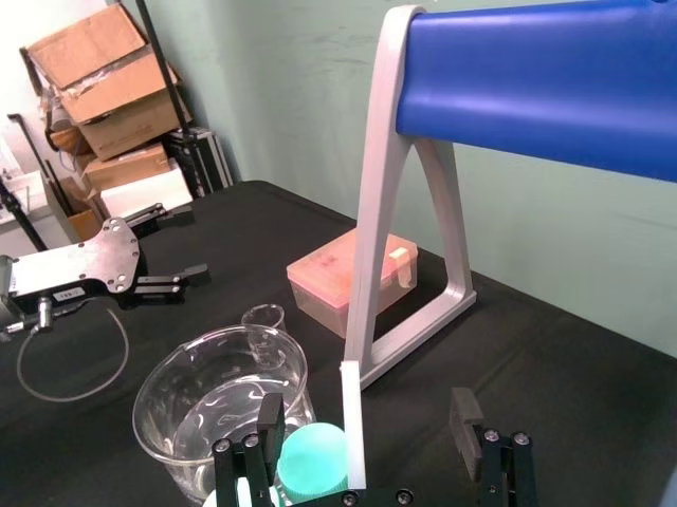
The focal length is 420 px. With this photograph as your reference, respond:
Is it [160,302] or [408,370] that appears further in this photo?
[408,370]

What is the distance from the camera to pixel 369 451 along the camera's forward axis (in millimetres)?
309

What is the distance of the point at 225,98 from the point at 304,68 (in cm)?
54.6

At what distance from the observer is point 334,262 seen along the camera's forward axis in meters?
0.430

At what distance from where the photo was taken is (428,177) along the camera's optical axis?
33.8 centimetres

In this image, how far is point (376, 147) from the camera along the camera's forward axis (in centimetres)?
27.6

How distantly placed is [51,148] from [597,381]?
2.563m

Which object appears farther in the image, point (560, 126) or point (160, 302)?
point (160, 302)

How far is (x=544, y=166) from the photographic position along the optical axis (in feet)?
2.079

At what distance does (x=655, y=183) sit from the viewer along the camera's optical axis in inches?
20.69

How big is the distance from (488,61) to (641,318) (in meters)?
0.587

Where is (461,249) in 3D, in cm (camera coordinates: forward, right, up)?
(37.8, 10.8, 0.9)

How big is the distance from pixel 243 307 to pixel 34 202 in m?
0.960

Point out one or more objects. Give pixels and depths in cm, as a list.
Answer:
- stirring rod (351,424): 15.5 cm

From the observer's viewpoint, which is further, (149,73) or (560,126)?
(149,73)

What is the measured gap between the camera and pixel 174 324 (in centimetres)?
46.9

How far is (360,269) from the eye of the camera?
0.310m

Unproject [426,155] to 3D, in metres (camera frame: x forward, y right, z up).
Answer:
(0.316, 0.064, 0.079)
